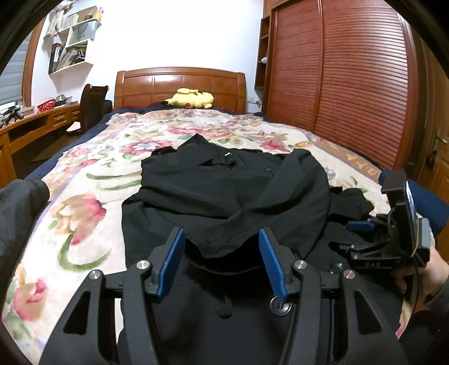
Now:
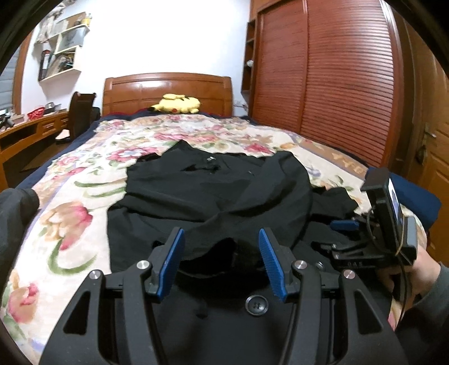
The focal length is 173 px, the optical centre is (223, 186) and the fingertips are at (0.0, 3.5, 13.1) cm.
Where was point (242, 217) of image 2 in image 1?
[264, 214]
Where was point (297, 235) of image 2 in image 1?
[318, 235]
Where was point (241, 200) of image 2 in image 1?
[262, 197]
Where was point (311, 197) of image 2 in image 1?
[329, 197]
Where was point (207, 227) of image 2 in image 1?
[230, 223]
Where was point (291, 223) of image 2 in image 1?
[312, 222]
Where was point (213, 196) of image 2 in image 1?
[233, 192]
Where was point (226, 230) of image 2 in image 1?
[250, 227]
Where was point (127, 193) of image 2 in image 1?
[142, 186]
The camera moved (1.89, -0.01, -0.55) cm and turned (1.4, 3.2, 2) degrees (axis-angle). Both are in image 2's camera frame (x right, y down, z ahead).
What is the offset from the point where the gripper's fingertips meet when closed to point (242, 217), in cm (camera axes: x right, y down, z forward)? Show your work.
In image 1: (264, 214)
Lens distortion: too large to triangulate
Depth by eye ≈ 25.5 cm
Right of the camera = (x − centre x) × depth / focal length = (242 − 223) × 25.5 / 173 = 2.8 cm
Down from the camera = (y − centre y) × depth / focal length = (217 − 186) × 25.5 / 173 = 4.6 cm
From the fingertips = (right, down, depth) − fingertips = (2.8, 4.6, 25.5) − (0.0, 3.5, 13.1) = (2.8, 1.1, 12.4) cm
Between the fingers? no
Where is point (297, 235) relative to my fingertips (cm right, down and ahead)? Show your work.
In image 1: (318, 235)
Lens distortion: too large to triangulate
Depth by eye ≈ 23.4 cm
Right of the camera ≈ 11.1 cm
Down from the camera ≈ 7.3 cm
From the fingertips = (right, down, depth) − fingertips = (11.1, 7.3, 23.4) − (0.0, 3.5, 13.1) = (11.1, 3.8, 10.3) cm
Between the fingers? no
